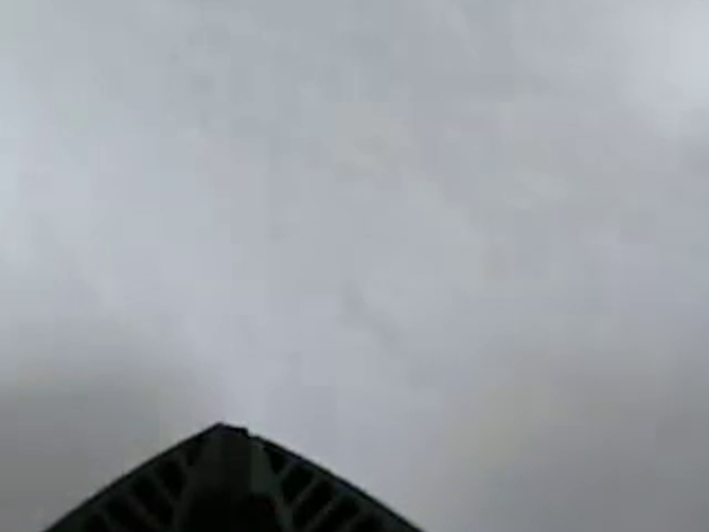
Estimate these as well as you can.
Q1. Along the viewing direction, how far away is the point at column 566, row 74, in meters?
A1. 0.149 m

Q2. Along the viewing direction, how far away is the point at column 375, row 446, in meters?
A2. 0.143 m

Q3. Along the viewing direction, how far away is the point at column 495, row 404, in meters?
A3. 0.144 m

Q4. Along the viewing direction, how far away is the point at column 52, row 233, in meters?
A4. 0.145 m

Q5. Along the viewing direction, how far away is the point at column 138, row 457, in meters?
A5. 0.142 m

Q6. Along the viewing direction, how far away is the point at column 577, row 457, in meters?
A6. 0.143 m

